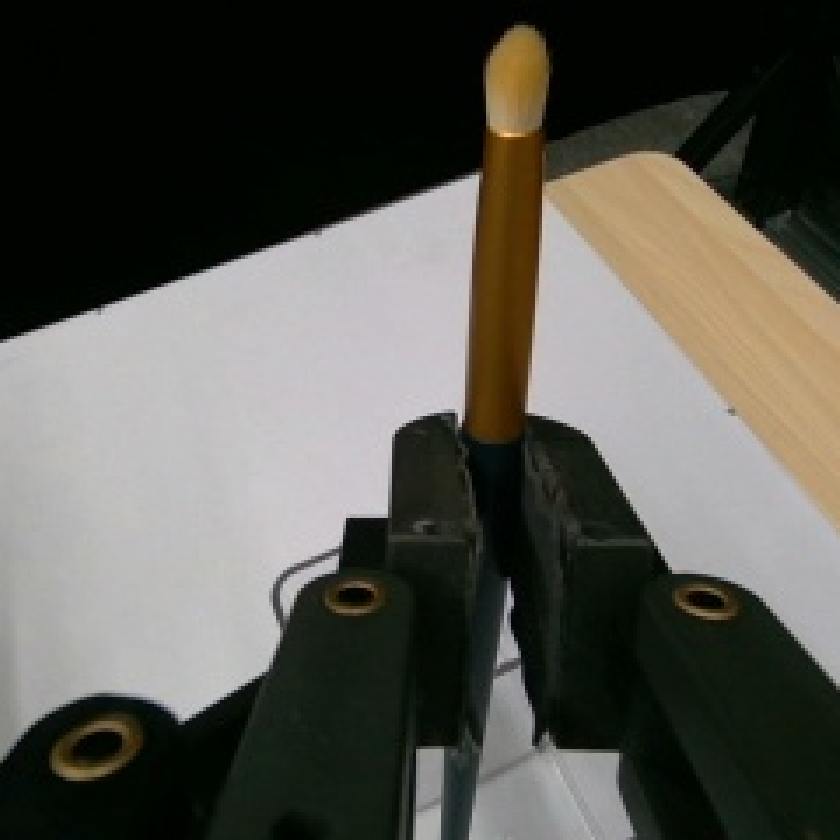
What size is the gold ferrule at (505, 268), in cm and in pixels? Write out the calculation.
True size ~ 3.5 cm
Edges: (495, 443), (514, 139)
Size in pixels = sqrt((514 - 495)**2 + (443 - 139)**2) = 305 px
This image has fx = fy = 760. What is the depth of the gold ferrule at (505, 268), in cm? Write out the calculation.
Depth = focal length * true size / size in pixels = 760 * 3.5 / 305 = 8.7 cm
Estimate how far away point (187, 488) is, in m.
0.331
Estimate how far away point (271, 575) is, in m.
0.303
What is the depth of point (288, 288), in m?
0.394
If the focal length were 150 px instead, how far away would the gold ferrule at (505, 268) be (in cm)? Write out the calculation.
Depth = focal length * true size / size in pixels = 150 * 3.5 / 305 = 1.7 cm
